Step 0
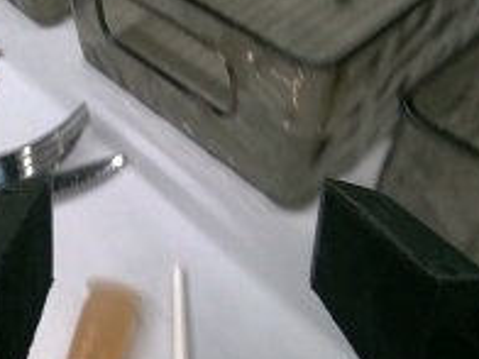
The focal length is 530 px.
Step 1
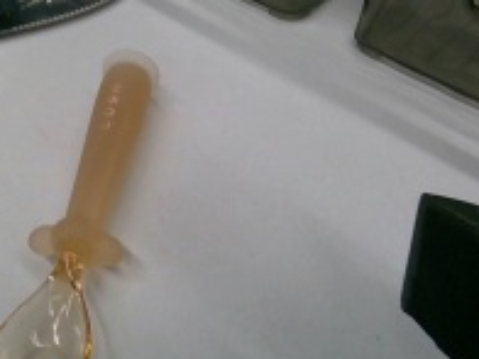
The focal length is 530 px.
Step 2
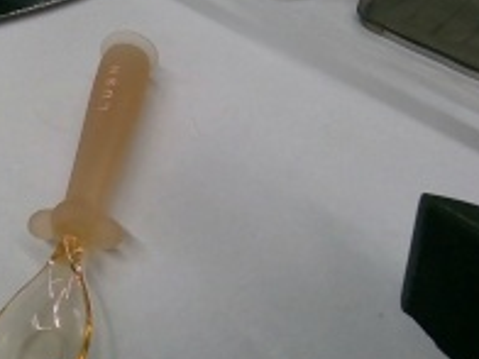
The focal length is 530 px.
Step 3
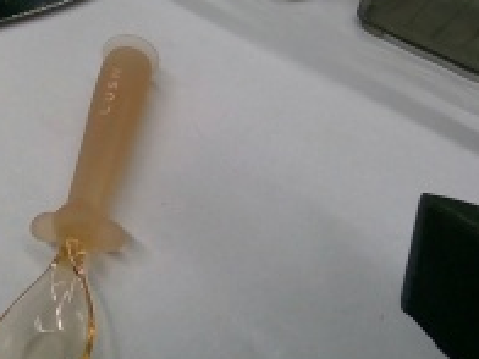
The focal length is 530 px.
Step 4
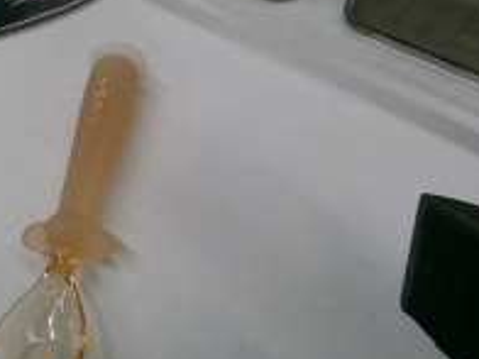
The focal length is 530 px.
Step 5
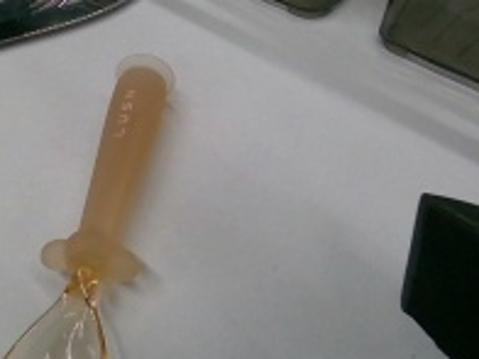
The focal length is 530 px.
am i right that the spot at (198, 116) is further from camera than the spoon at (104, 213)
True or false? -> true
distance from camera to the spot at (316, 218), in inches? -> 6.3 inches
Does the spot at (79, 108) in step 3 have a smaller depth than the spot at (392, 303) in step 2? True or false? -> false
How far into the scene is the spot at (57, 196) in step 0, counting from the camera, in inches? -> 8.7 inches
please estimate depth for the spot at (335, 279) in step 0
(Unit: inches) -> 3.9 inches
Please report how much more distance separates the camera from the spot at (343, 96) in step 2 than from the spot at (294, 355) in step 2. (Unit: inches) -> 2.3 inches
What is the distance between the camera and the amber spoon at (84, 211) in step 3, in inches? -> 5.8 inches
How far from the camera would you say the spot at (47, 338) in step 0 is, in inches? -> 7.3 inches
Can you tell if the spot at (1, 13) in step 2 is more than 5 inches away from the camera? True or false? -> true
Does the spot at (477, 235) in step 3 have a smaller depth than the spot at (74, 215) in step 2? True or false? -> true
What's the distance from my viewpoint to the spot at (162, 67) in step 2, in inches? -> 7.8 inches
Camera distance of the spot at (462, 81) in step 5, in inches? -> 7.9 inches
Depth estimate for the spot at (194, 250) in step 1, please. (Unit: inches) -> 6.1 inches
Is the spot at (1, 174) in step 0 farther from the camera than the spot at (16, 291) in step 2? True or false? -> true
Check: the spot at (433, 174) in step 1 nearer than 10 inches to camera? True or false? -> true
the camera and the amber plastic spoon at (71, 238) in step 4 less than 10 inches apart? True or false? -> true
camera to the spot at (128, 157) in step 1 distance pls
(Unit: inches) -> 6.8 inches
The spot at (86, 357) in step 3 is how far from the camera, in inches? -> 5.0 inches
